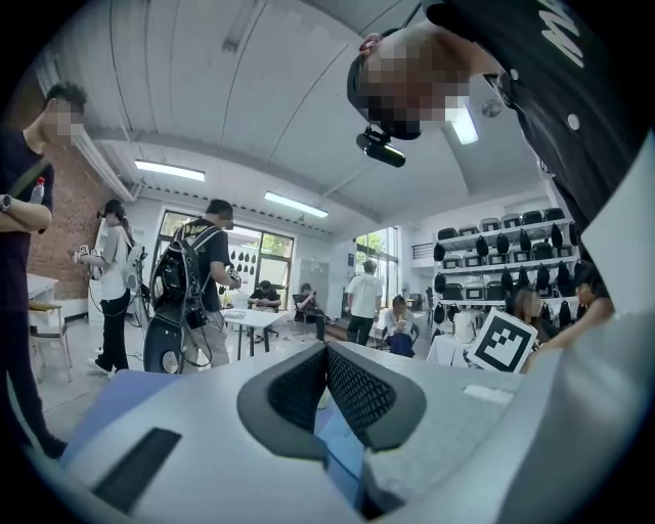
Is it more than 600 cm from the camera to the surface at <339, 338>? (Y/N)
N.
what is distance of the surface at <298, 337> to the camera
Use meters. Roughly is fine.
Roughly 3.36 m.
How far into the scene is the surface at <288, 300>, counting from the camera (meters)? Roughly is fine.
Roughly 4.49 m.
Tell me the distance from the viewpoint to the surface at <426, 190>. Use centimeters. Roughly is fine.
Roughly 240 cm.
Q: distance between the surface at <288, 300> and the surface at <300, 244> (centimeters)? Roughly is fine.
Roughly 175 cm.
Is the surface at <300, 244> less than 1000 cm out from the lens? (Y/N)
Y.
